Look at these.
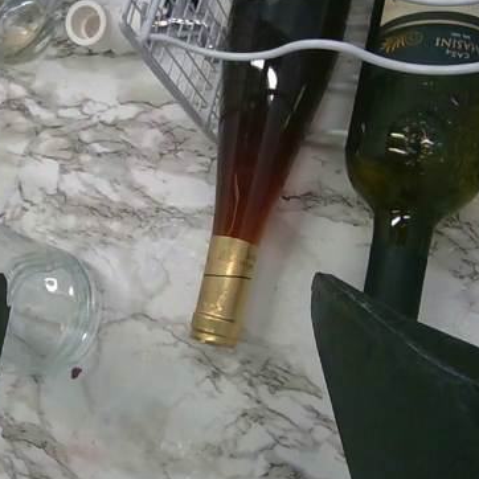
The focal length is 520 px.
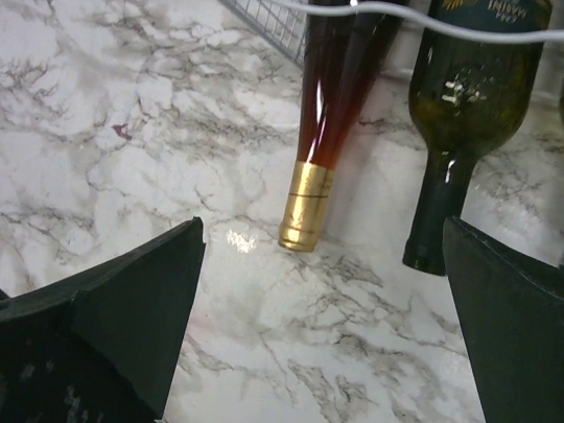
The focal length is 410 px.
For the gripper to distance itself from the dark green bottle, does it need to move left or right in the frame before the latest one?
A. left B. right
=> A.
